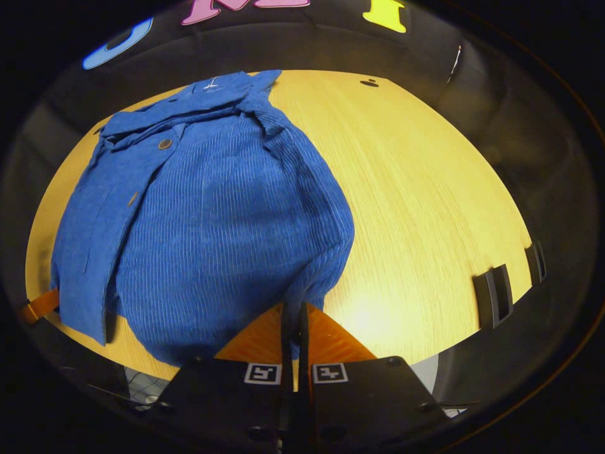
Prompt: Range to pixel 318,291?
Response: Roughly 13.9 cm.

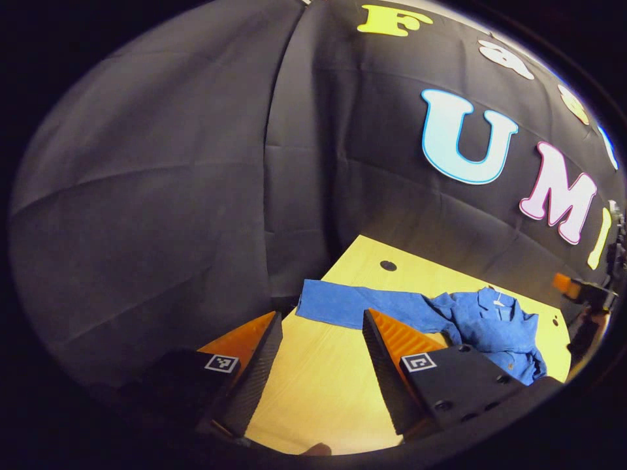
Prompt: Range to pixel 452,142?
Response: Roughly 45.9 cm.

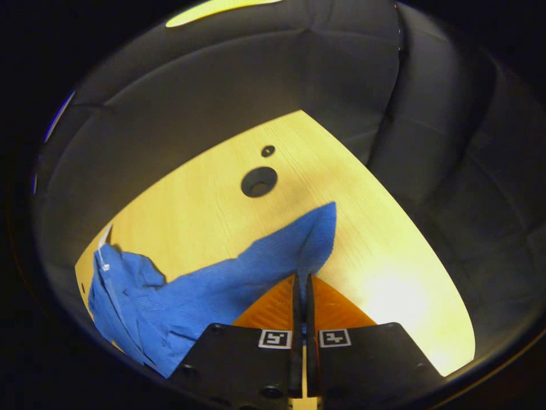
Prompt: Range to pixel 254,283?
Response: Roughly 15.7 cm.

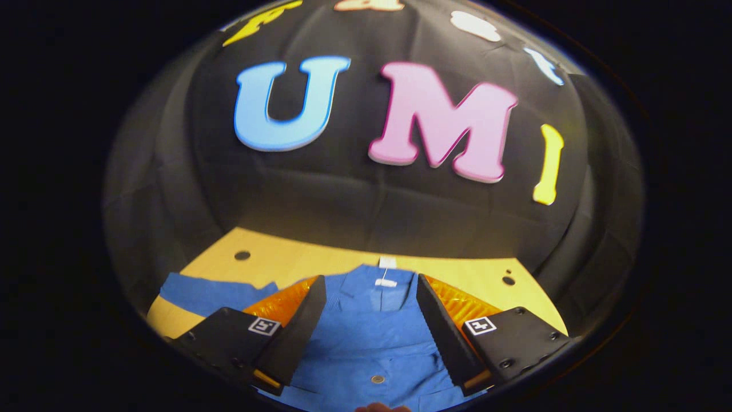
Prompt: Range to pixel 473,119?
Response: Roughly 33.5 cm.

